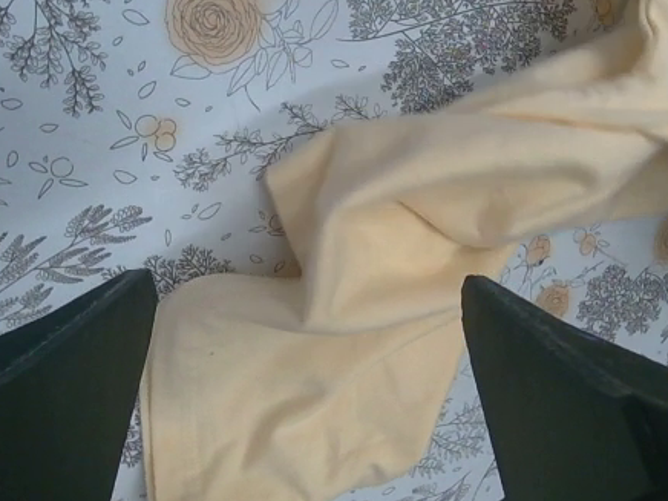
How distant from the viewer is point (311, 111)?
10.45 inches

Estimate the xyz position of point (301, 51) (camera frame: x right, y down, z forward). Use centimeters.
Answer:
(-1.4, -8.6, 25.5)

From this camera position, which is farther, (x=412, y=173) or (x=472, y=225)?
(x=472, y=225)

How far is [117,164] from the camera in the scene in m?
0.237

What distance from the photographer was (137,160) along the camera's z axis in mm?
240

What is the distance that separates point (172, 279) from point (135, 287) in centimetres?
12.9

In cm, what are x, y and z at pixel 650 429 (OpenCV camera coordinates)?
(3.6, 2.0, 7.0)

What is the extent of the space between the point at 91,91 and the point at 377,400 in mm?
191

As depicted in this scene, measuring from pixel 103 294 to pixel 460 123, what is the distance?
0.535 ft

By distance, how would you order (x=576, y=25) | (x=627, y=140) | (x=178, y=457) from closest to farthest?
(x=627, y=140)
(x=178, y=457)
(x=576, y=25)

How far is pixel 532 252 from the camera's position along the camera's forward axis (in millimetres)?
347

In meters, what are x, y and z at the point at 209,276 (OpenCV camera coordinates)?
(-0.056, 0.011, 0.268)

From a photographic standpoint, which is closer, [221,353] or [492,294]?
[492,294]

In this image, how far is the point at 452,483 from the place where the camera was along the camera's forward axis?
37.5cm

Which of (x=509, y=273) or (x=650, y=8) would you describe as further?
(x=509, y=273)

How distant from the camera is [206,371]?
26.8 cm

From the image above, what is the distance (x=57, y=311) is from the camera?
0.112 m

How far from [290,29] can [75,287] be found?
0.140 m

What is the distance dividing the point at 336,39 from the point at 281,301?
117 millimetres

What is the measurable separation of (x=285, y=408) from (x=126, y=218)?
113 millimetres

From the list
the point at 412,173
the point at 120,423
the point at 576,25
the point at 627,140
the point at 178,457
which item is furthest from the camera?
the point at 576,25

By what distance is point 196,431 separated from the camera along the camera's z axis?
277mm

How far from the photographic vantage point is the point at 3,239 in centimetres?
22.8
